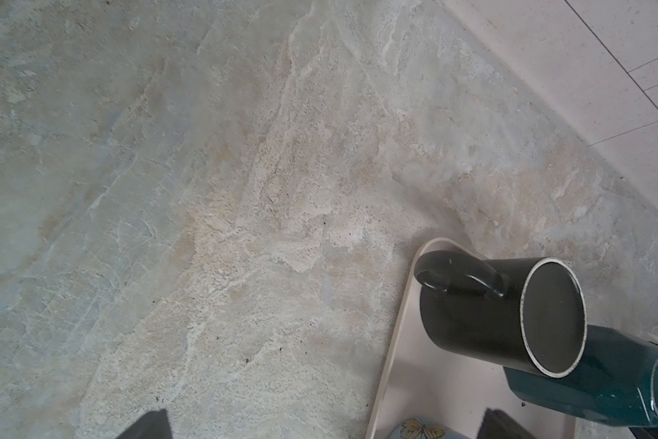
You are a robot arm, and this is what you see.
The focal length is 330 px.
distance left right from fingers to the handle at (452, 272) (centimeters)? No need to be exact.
That's 10 cm right.

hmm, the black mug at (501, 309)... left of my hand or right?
The answer is right.

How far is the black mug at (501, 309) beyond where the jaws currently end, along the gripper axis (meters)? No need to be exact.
The black mug at (501, 309): 0.13 m.

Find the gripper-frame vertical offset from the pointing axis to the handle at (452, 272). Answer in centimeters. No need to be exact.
Move 4 cm down.

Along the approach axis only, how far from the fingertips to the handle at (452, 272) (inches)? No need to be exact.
6 in or so.

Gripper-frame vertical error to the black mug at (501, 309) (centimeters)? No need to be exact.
Shift 6 cm down.

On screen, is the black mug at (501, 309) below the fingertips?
No.

